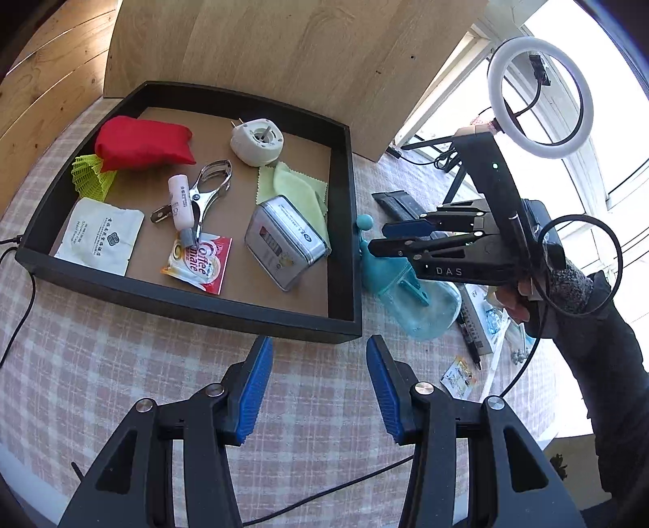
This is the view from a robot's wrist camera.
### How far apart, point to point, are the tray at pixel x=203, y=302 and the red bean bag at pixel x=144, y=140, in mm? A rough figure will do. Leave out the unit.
197

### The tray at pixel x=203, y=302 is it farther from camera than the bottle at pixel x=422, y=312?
no

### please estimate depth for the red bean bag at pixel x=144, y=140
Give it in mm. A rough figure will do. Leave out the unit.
189

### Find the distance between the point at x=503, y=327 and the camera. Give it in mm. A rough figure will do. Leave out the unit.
344

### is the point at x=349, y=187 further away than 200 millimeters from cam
yes

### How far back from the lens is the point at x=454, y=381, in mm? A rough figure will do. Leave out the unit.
296

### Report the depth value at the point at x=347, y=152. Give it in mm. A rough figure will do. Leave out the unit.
316

